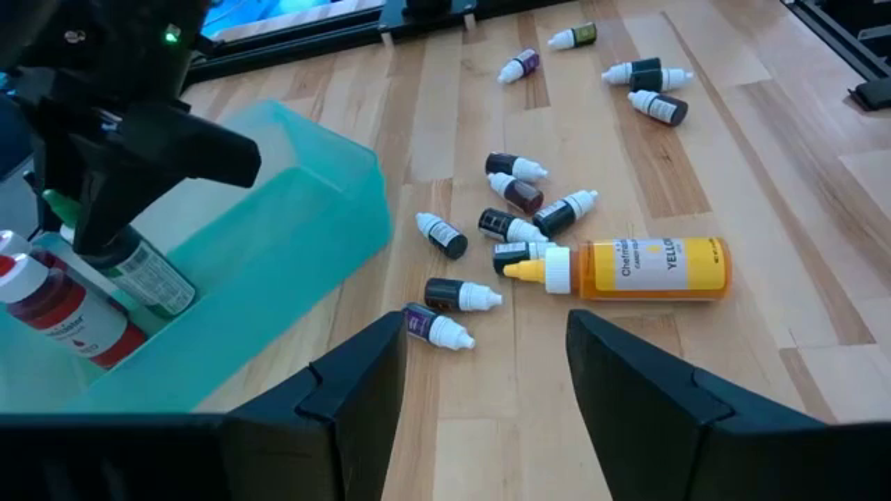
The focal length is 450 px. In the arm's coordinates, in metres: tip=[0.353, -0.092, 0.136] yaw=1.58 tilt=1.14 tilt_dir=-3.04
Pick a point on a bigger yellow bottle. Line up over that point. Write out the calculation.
Bigger yellow bottle: at (641, 267)
Where the gripper would land: below the image
Offset right in the image ≈ 0.075 m
Offset up in the image ≈ 0.101 m
Image right, in the arm's axes = (cos(yaw), sin(yaw)) = (cos(1.58), sin(1.58)) = (-0.009, 1.000)
Image up, in the arm's axes = (-sin(yaw), cos(yaw)) = (-1.000, -0.009)
Move = offset right * image right + offset up * image up = 0.075 * (-0.009, 1.000) + 0.101 * (-1.000, -0.009) = (-0.102, 0.074) m
Goal = tip + move = (0.353, -0.092) + (-0.102, 0.074) = (0.251, -0.018) m
Distance to move = sqrt((-0.102)^2 + 0.074^2) = 0.126 m
Lined up before the move (within 0.02 m)? 0.126 >= 0.02, so no
